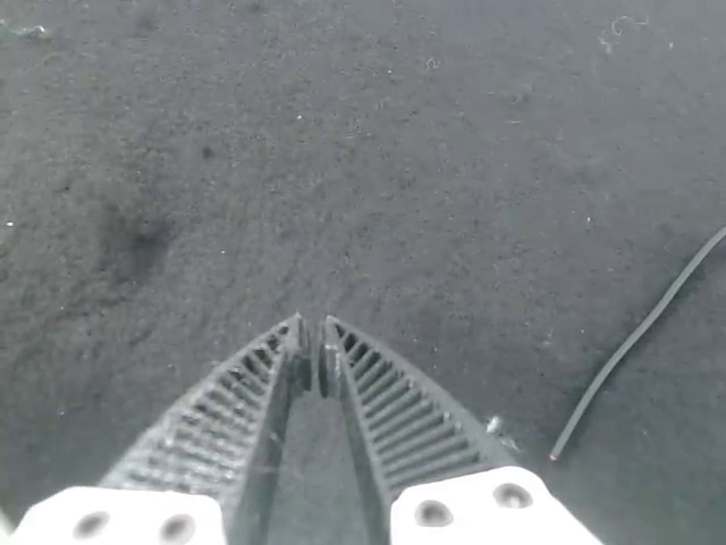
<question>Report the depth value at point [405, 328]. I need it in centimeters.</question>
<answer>18.0 centimeters</answer>
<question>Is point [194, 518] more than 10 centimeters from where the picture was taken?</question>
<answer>no</answer>
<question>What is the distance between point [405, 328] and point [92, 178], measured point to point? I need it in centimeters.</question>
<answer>13.8 centimeters</answer>
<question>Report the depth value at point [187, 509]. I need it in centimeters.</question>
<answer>7.4 centimeters</answer>
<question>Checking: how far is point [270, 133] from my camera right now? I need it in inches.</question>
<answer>8.5 inches</answer>
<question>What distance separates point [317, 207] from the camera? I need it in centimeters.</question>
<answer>20.1 centimeters</answer>
